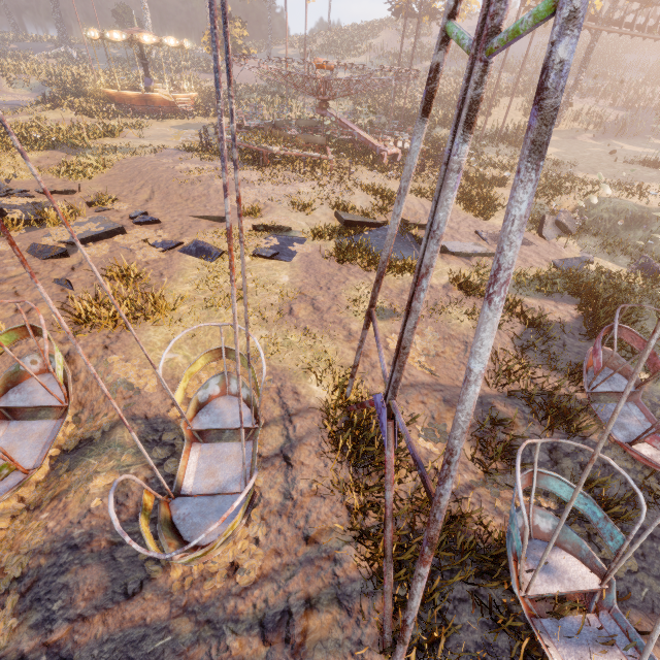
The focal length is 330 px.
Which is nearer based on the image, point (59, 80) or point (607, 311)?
point (607, 311)

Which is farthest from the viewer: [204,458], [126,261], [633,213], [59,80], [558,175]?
[59,80]

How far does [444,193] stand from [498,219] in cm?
1288

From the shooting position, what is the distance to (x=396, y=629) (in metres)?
2.96

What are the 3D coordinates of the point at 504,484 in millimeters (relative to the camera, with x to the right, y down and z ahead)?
(2384, 2102, 4500)

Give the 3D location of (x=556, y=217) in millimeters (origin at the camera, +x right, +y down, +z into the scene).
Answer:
(8322, -4152, 12133)

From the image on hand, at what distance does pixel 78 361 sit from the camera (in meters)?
5.53

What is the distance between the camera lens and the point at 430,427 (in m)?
5.19

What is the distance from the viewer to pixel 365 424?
477 cm

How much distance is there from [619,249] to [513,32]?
13387mm

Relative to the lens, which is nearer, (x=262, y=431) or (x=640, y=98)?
(x=262, y=431)

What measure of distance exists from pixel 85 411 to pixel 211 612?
3714 mm

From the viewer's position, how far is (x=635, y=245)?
36.6ft

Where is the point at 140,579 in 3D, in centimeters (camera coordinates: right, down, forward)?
(-197, 259, 343)

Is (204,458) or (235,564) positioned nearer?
(235,564)

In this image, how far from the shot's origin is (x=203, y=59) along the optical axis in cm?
5484

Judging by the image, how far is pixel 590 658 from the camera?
2838 millimetres

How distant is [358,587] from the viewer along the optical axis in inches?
130

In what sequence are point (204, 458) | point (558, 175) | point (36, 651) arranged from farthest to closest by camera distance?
point (558, 175)
point (204, 458)
point (36, 651)

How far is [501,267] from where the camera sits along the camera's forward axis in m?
1.28

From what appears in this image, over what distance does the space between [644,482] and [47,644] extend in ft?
22.8

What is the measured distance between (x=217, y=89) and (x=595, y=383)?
6.45 metres

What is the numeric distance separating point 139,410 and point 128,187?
11325 millimetres
